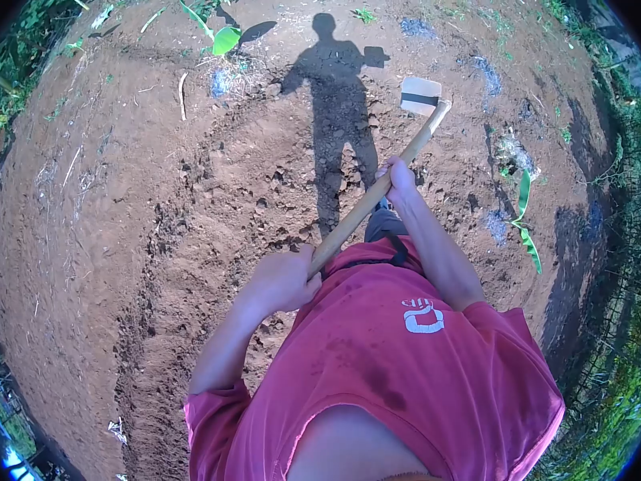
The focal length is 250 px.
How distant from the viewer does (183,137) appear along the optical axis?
1372 mm

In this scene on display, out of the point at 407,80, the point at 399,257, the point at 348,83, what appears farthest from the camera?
the point at 348,83

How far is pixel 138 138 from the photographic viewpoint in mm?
1226

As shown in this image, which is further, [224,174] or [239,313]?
[224,174]

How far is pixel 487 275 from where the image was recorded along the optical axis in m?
1.457

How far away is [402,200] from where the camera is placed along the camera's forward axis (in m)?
0.484

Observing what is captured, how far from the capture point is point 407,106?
871 millimetres

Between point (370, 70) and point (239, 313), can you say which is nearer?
point (239, 313)

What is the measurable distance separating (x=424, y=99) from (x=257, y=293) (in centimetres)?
94.3

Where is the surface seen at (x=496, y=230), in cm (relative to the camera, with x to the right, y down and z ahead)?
(123.2, -8.0, 140.3)

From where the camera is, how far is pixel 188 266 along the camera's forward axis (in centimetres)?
133.5

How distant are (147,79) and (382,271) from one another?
1942 mm

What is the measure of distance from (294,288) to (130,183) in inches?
63.73

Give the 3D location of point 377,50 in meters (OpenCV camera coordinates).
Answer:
(0.401, -1.329, 1.312)

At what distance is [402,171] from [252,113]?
1118mm

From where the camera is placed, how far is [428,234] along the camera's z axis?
1.435ft

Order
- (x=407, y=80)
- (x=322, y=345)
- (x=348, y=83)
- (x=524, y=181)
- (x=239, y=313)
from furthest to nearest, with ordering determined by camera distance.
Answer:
(x=348, y=83) → (x=524, y=181) → (x=407, y=80) → (x=239, y=313) → (x=322, y=345)

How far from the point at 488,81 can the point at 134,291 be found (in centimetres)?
309.9

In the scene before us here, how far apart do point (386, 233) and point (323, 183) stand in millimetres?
793

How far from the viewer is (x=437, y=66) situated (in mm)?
1296

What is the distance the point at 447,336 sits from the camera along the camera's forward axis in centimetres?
21.2

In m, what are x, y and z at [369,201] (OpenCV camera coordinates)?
(0.095, -0.076, 0.470)

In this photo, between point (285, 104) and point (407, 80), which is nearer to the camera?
point (407, 80)
